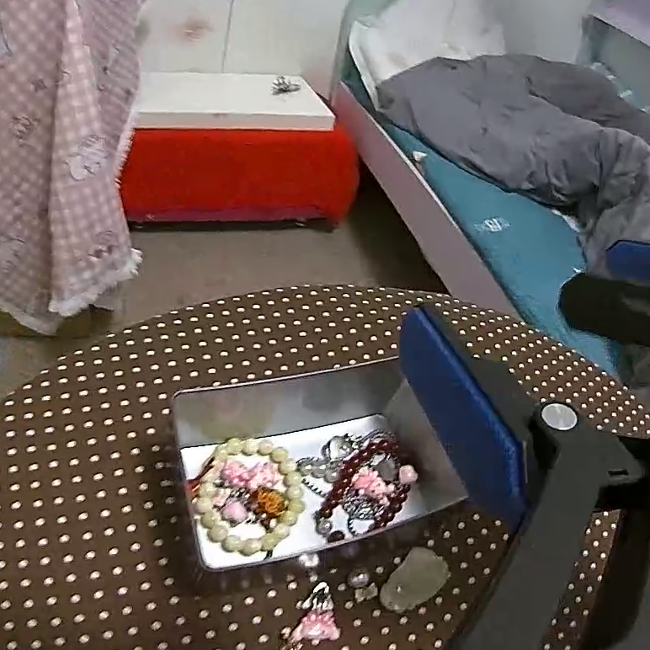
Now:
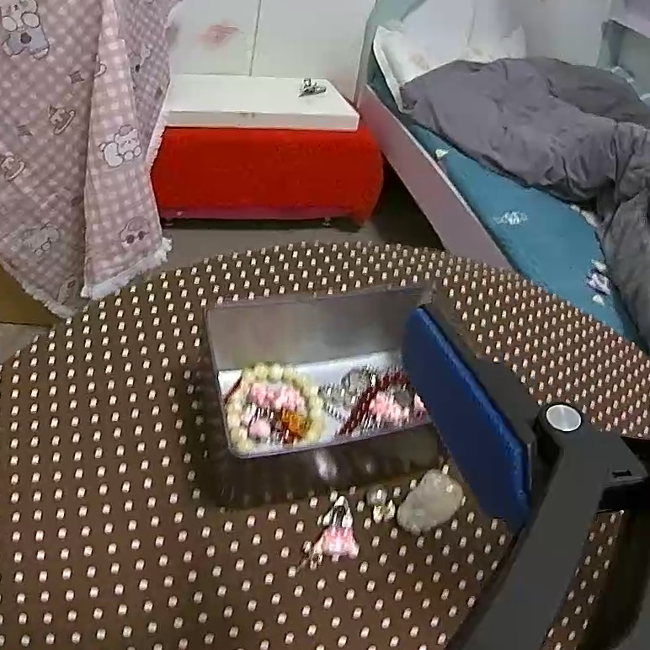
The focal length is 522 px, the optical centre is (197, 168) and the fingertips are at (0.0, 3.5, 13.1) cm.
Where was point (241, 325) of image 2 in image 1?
[211, 400]
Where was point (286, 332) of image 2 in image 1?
[261, 400]
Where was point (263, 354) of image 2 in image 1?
[237, 424]
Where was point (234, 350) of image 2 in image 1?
[205, 423]
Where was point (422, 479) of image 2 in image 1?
[406, 556]
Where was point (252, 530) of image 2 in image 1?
[228, 616]
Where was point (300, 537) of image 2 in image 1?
[279, 623]
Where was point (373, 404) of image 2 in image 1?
[356, 478]
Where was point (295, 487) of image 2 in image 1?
[273, 572]
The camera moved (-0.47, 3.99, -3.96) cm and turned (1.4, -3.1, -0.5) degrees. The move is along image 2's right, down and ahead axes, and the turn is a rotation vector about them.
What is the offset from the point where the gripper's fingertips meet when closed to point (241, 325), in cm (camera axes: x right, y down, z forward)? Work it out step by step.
In image 1: (211, 400)
Lens distortion: too large to triangulate
Depth ≈ 27.7 cm
Right of the camera ≈ 2.4 cm
Down from the camera ≈ 8.6 cm
From the fingertips = (right, down, depth) - fingertips = (2.4, 8.6, 27.7) - (0.0, 3.5, 13.1) = (2.4, 5.1, 14.6) cm
Between the fingers? no
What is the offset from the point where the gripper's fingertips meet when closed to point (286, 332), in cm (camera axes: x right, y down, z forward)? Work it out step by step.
In image 1: (261, 400)
Lens distortion: too large to triangulate
Depth ≈ 28.7 cm
Right of the camera ≈ 5.1 cm
Down from the camera ≈ 9.4 cm
From the fingertips = (right, down, depth) - fingertips = (5.1, 9.4, 28.7) - (0.0, 3.5, 13.1) = (5.1, 5.9, 15.6) cm
Between the fingers? no
